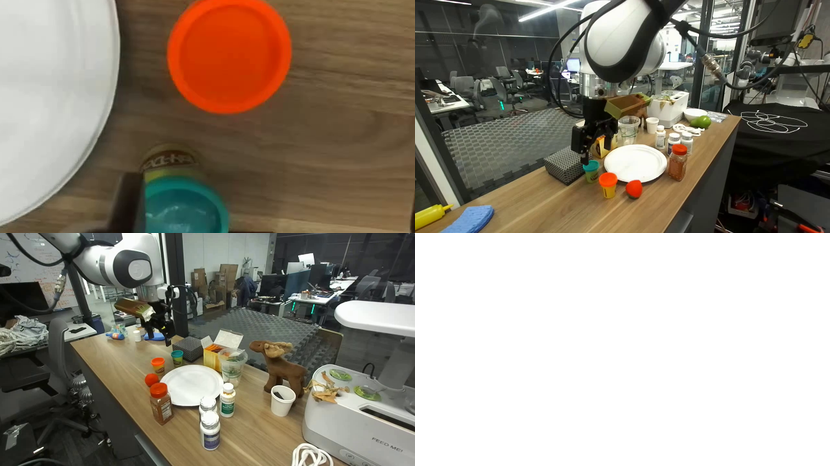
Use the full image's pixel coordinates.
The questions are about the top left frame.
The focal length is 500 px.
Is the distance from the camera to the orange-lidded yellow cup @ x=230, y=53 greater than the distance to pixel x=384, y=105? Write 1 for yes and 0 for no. 0
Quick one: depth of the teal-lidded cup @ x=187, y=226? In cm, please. Depth: 23.5 centimetres.
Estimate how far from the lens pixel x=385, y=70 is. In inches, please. 11.0 inches.
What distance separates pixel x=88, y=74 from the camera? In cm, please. Depth: 24.2 centimetres.
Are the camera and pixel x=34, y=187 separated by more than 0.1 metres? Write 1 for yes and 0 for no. 1
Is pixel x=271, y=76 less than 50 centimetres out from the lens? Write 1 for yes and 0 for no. 1
